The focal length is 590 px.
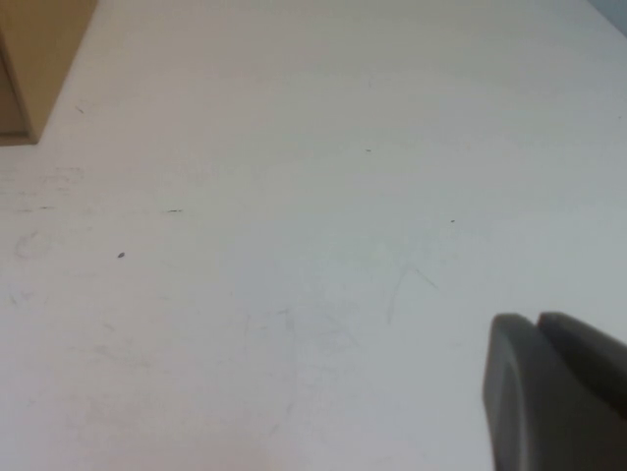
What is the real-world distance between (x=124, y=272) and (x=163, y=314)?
0.132 feet

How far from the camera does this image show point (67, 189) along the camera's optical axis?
38.0cm

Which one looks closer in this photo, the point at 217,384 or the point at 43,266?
the point at 217,384

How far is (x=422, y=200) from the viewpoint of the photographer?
36.9 centimetres

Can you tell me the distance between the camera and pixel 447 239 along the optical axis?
0.34 m

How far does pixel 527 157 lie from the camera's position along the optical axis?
405mm

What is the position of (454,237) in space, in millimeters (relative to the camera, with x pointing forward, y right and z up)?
(342, 81, -1)

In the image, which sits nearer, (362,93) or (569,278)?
(569,278)

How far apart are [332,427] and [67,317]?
145mm

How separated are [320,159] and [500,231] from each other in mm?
129

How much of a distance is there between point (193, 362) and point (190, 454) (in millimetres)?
46

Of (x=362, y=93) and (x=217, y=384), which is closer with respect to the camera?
(x=217, y=384)

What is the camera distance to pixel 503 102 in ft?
1.52

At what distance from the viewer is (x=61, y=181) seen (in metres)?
0.39

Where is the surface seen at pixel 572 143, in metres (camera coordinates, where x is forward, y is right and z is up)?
(0.418, 0.179, 0.064)

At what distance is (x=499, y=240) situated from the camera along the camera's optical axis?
34.0cm

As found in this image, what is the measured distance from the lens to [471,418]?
0.829 feet

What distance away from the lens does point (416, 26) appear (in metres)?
0.58

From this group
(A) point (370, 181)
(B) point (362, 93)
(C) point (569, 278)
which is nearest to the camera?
(C) point (569, 278)

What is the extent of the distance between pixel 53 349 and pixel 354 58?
362 mm

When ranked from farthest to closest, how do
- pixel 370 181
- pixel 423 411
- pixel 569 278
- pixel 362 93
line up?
pixel 362 93
pixel 370 181
pixel 569 278
pixel 423 411

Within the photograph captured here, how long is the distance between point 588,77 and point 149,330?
0.41 metres

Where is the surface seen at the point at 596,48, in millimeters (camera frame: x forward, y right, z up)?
(540, 252, 167)
